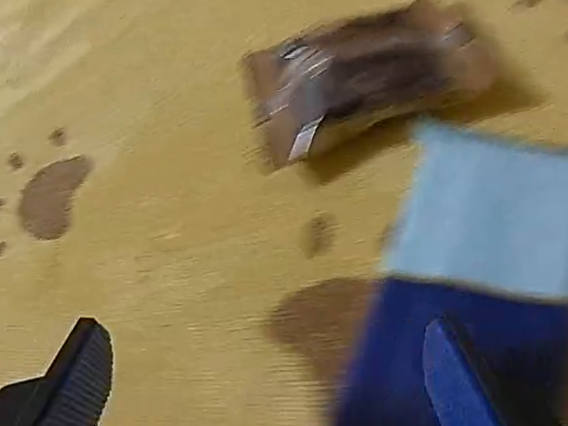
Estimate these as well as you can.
closer one? the blue-and-light-blue packet at column 477, row 280 / the brownish packet at column 370, row 81
A) the brownish packet
B) the blue-and-light-blue packet
Answer:
B)
How long is the brownish packet at column 370, row 81 from one end to the other?
A) 0.133 m
B) 0.088 m
C) 0.058 m
D) 0.200 m
Answer:
B)
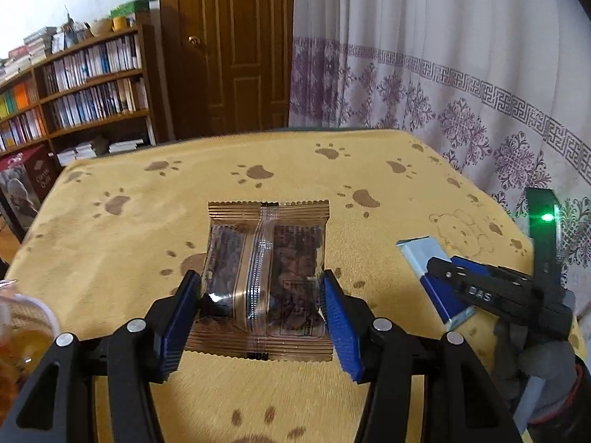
closer one? the yellow paw-print cloth / the brown snack packet
A) the brown snack packet
B) the yellow paw-print cloth
Answer:
A)
